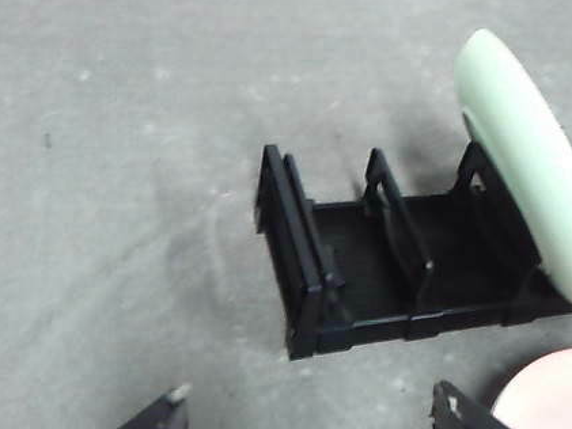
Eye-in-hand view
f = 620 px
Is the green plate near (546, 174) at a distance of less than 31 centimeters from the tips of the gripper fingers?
yes
